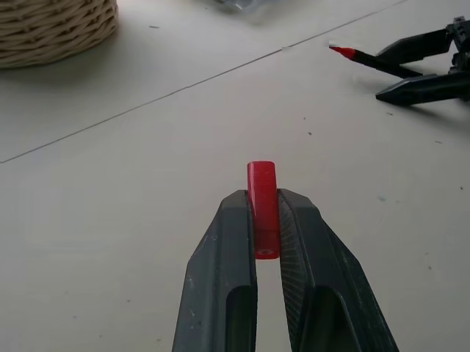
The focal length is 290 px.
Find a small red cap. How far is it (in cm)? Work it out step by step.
Location: (261, 171)
Endpoints: (260, 161), (267, 259)
Span in pixels = sqrt((267 - 260)^2 + (259 - 161)^2) = 98 px
Actual span: about 3.4 cm
Distance from the camera = focal length * actual span / span in pixels = 290 * 3.4 / 98 = 10.1 cm
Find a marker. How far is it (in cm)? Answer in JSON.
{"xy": [355, 55], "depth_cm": 30.7}
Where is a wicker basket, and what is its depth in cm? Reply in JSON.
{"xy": [41, 31], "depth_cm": 25.5}
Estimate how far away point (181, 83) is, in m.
0.288
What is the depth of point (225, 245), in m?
0.067
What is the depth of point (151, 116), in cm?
25.7
